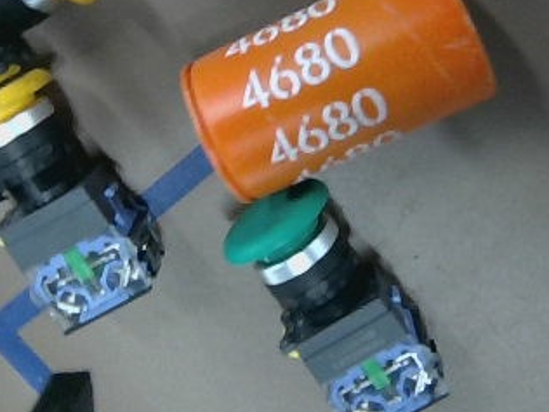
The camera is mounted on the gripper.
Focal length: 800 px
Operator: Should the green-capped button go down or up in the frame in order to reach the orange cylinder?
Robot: Up
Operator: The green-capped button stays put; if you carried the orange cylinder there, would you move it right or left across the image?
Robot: Left
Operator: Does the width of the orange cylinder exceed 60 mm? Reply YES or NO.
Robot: NO
